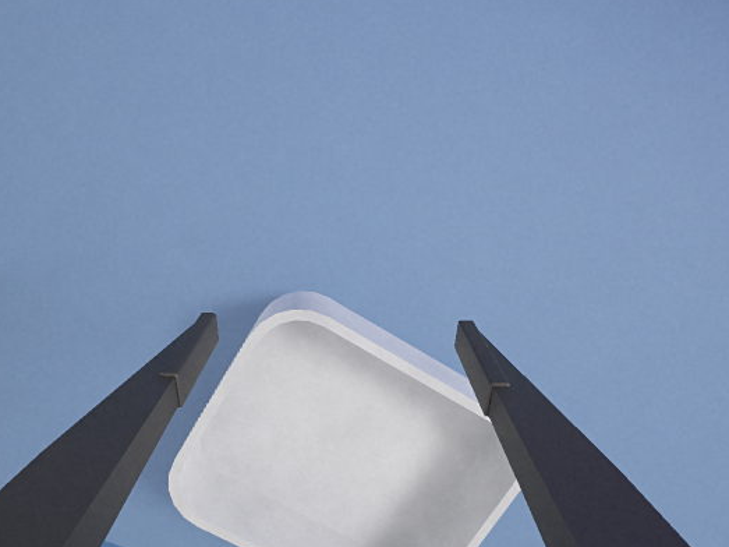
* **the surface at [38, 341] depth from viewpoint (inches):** 11
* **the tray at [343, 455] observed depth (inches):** 13
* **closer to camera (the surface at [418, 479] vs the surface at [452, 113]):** surface at [452, 113]
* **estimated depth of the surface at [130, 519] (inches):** 13
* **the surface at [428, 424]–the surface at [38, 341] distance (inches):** 12
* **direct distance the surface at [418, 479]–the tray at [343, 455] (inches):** 3
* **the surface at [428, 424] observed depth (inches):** 13
